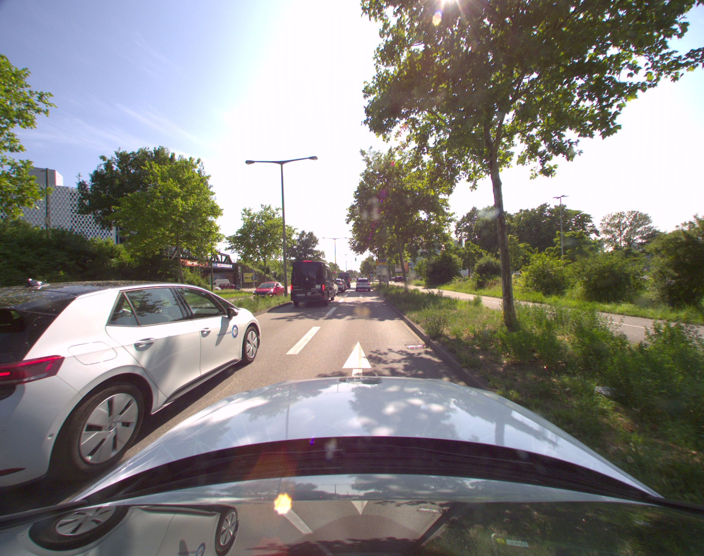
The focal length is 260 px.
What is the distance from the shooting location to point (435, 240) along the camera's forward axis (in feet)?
62.4

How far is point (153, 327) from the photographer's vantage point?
2757 millimetres

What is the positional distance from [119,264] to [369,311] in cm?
3542

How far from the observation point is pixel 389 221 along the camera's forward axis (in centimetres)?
1789

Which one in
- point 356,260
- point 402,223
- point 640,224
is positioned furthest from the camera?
point 640,224

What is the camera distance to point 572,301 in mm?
12402

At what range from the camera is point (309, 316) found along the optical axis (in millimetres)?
10861

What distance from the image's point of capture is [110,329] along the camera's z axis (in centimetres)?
231

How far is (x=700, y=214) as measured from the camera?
836 cm

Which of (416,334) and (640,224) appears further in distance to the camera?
(640,224)

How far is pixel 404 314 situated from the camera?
10141 mm

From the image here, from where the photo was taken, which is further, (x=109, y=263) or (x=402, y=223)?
(x=109, y=263)

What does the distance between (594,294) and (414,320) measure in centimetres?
1007

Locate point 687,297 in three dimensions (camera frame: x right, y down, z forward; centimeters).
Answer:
(1123, 72, 895)

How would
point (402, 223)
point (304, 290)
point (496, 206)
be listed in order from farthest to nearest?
point (402, 223)
point (304, 290)
point (496, 206)

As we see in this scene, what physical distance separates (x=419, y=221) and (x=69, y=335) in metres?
21.9

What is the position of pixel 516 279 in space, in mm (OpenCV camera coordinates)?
(13797, 243, 22768)

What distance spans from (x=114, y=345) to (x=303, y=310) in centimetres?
1071

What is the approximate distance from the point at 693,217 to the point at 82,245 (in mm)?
43965

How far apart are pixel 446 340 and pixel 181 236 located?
22.8 m

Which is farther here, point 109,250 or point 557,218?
point 557,218

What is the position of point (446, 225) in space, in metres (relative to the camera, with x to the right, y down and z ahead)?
(7.53, -4.22, 22.18)

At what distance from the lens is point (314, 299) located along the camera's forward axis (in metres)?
14.4
